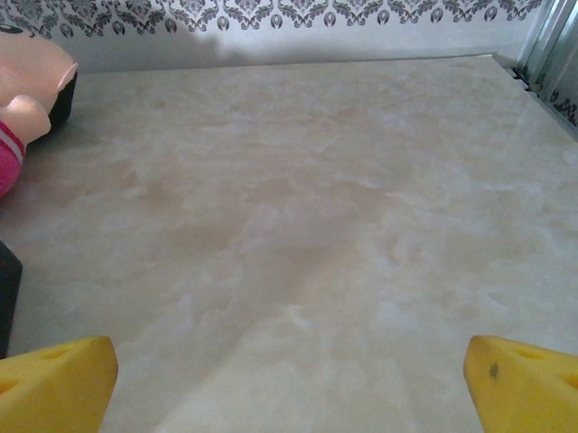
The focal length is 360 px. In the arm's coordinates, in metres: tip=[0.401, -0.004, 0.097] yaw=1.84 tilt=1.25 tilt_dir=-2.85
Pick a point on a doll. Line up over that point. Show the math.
Doll: pixel (27, 100)
Where the gripper would land: below the image
Error right in the image ≈ -0.187 m
Error up in the image ≈ 0.197 m
Image right, in the arm's axes = (cos(yaw), sin(yaw)) = (cos(1.84), sin(1.84)) = (-0.266, 0.964)
Image up, in the arm's axes = (-sin(yaw), cos(yaw)) = (-0.964, -0.266)
Move = error right × image right + error up × image up = -0.187 × (-0.266, 0.964) + 0.197 × (-0.964, -0.266) = (-0.140, -0.233) m
Target = tip + move = (0.401, -0.004) + (-0.140, -0.233) = (0.261, -0.237) m
Distance to move = √((-0.140)² + (-0.233)²) = 0.272 m
Lined up to begin with (within 0.02 m)? 0.272 ≥ 0.02, so no
